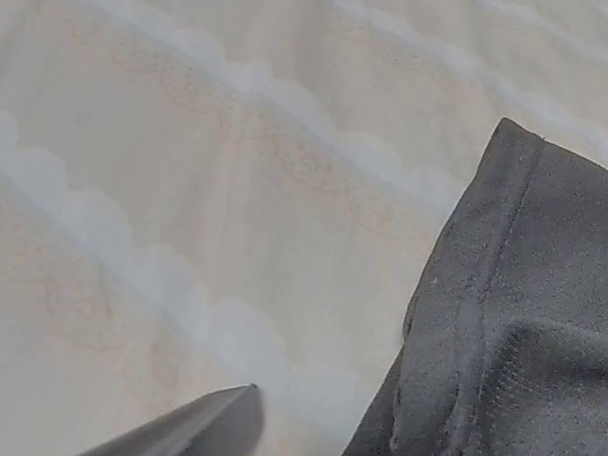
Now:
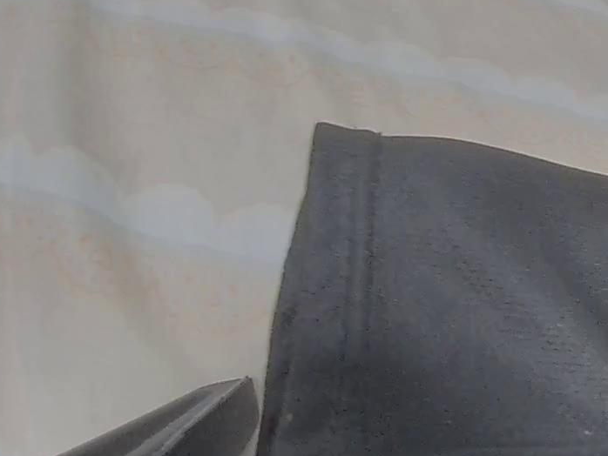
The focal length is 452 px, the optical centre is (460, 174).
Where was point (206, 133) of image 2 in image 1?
[403, 110]
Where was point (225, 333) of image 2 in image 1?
[391, 240]
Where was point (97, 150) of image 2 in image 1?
[320, 93]
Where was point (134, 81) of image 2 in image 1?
[353, 59]
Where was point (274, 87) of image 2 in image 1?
[455, 97]
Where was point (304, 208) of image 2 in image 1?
[467, 179]
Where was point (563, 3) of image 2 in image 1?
out of view
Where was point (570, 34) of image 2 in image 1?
out of view
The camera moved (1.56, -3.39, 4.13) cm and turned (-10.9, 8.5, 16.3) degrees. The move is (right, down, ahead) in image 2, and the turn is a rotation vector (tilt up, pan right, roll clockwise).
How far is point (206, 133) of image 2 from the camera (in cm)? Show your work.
Match in image 1: (403, 110)
Lens distortion: too large to triangulate
Depth ≈ 12.0 cm
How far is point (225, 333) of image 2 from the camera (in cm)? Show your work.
Match in image 1: (391, 240)
Lens distortion: too large to triangulate
Depth ≈ 9.3 cm
